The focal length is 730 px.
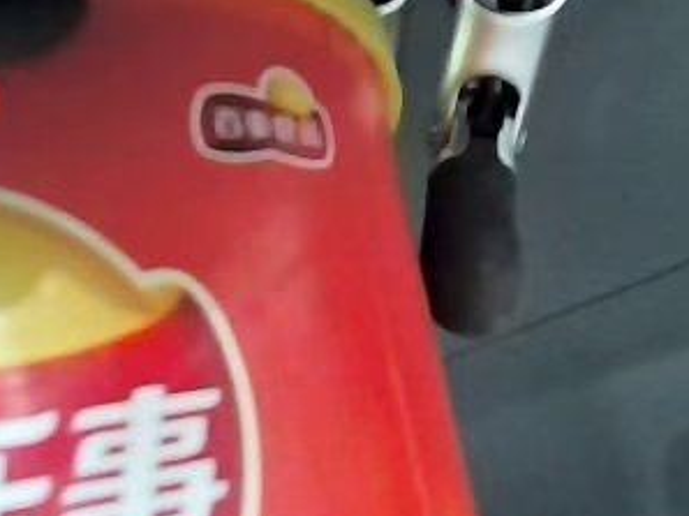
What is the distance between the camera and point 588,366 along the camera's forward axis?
32.1 cm

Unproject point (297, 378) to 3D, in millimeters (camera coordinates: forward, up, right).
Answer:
(63, -11, -4)

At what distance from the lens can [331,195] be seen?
2.75 inches

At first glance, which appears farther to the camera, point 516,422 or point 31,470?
point 516,422

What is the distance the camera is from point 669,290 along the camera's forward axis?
0.969 feet

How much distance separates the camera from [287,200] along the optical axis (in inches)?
2.61

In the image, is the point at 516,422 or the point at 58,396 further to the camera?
the point at 516,422

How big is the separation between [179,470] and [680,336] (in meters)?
0.283

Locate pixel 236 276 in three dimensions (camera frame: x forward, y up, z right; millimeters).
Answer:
(63, -2, -9)

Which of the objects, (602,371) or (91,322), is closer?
(91,322)

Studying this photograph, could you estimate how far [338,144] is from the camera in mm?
72

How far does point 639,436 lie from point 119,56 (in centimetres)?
31.3

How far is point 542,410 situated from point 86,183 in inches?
12.23

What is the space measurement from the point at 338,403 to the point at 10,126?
37mm

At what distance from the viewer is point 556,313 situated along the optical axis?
0.320m

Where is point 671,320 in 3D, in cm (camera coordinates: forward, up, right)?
(29.9, -2.5, 12.8)

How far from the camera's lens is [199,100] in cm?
6.4

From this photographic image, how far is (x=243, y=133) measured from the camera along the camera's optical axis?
0.065 m

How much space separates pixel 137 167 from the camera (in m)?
0.061
